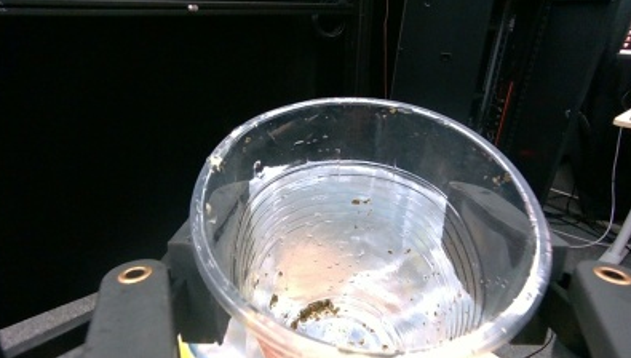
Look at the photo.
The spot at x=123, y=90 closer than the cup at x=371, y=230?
No
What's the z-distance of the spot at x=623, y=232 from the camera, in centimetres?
160 cm
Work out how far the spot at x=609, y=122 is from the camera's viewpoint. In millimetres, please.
1701 mm
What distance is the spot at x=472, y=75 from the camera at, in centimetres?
153 cm
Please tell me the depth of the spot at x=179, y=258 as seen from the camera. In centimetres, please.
7 cm
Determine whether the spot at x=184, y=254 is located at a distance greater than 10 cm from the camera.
No
